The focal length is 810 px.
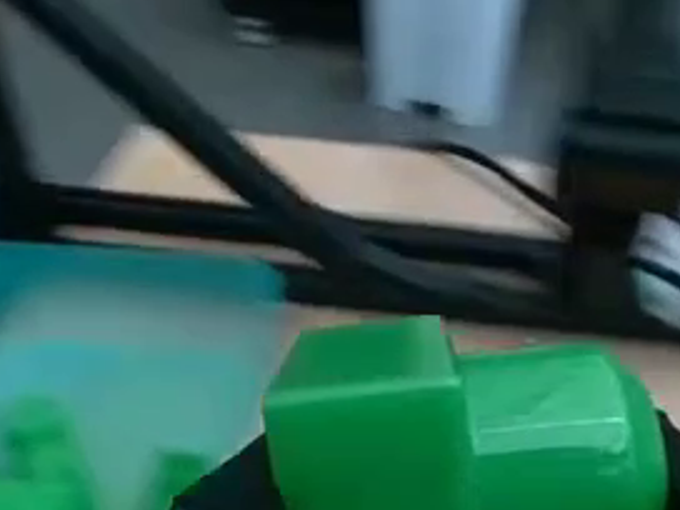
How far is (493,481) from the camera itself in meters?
0.080

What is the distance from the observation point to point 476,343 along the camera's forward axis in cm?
48.3

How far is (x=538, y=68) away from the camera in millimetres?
2526

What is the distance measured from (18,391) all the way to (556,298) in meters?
0.315

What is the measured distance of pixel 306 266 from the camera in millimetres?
516

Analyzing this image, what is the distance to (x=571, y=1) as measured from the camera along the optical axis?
2949 mm

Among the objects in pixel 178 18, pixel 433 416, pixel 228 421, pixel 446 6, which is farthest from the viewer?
pixel 178 18

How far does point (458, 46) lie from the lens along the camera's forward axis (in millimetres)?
2080

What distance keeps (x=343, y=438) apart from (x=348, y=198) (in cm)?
52.7

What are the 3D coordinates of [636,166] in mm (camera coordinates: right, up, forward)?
(148, 44, 398)

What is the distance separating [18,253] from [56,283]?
0.085 ft

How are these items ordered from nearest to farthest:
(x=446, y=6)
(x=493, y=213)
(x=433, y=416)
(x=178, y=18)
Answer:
(x=433, y=416) → (x=493, y=213) → (x=446, y=6) → (x=178, y=18)

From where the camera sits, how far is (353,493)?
0.076 meters

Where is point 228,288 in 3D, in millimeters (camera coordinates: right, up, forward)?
(-62, -20, 467)

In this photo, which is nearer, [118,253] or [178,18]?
[118,253]

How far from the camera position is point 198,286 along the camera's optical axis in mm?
470

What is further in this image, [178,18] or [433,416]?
[178,18]

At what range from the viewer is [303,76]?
97.22 inches

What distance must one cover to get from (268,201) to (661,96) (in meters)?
0.220

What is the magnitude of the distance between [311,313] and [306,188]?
13.7cm

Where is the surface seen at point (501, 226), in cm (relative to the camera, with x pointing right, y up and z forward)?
(11.4, 2.0, 57.0)

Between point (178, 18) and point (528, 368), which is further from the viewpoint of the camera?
point (178, 18)

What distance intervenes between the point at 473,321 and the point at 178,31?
2.409 metres
